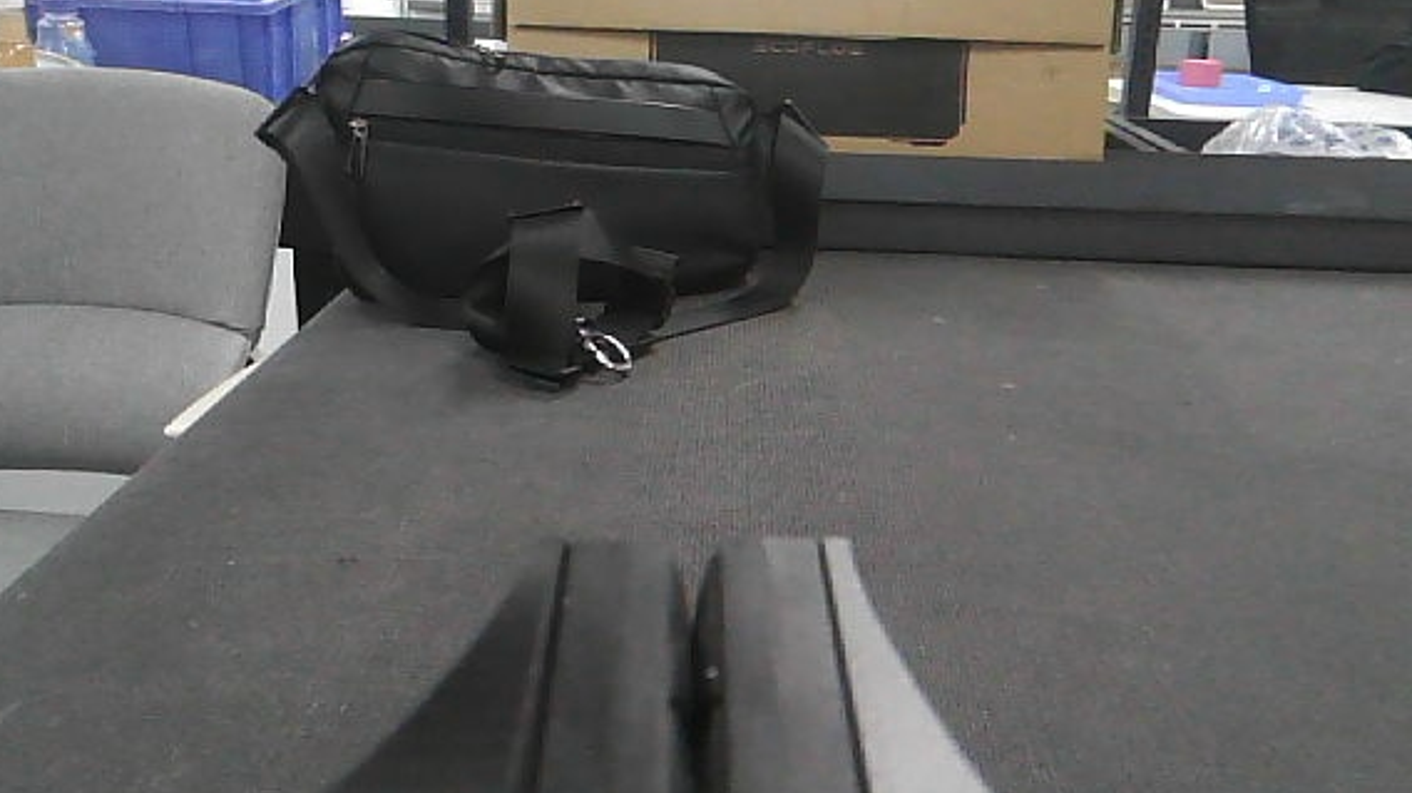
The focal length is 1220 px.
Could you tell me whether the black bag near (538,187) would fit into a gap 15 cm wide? no
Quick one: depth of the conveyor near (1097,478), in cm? 54.8 cm
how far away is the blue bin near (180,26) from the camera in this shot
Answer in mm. 1432 mm
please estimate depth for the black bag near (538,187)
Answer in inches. 30.1 in
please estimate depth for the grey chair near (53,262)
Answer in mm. 1178 mm
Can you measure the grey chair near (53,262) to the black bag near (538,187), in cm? 65.6 cm
